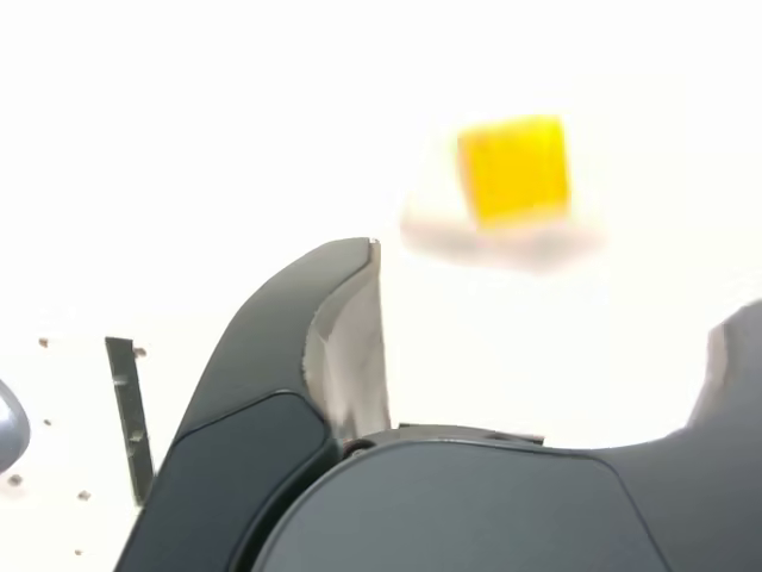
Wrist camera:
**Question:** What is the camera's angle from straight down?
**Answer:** 24 degrees

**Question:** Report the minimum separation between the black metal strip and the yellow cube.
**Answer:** 0.226 m

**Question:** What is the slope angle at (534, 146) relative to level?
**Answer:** 11 degrees

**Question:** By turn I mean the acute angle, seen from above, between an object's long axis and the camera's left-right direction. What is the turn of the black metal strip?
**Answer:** 85 degrees

